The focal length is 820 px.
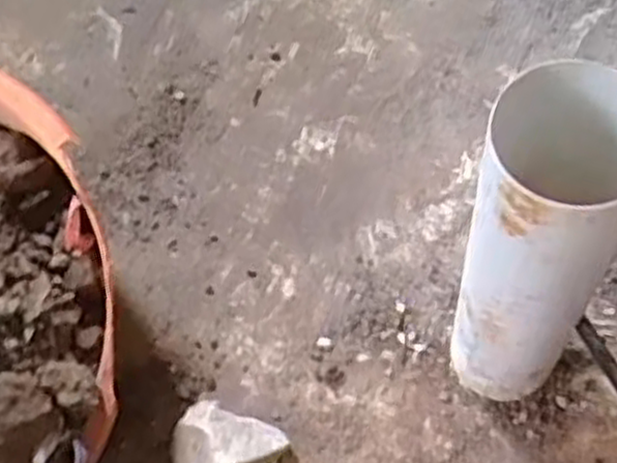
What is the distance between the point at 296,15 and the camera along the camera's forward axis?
0.929 meters

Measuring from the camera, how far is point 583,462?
0.638 metres

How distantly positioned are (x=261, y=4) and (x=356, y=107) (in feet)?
0.656

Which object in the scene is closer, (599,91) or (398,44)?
(599,91)

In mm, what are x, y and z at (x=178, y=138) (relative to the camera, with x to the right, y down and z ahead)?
(-134, -97, 858)

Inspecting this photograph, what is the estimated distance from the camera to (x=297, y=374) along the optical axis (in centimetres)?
69.8

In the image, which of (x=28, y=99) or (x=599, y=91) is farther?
(x=28, y=99)

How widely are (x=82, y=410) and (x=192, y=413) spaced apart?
91mm

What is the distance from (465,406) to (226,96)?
1.377 feet

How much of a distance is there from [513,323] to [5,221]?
16.45 inches

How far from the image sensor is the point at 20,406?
58.9 cm

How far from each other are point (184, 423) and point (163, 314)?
0.118 m

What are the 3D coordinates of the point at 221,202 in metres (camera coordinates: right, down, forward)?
(-0.085, -0.029, 0.809)

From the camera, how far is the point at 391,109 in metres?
0.835

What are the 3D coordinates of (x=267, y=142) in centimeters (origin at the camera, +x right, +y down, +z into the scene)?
(-4.1, -9.1, 83.8)

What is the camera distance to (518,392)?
2.079 feet

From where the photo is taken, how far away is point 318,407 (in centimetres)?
68.3

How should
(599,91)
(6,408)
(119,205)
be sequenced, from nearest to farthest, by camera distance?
(599,91) → (6,408) → (119,205)

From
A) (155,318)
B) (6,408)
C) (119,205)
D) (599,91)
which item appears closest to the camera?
(599,91)

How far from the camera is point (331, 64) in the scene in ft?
2.882

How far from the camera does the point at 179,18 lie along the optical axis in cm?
94.4

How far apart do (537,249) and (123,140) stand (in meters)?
0.551

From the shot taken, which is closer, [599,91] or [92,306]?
[599,91]
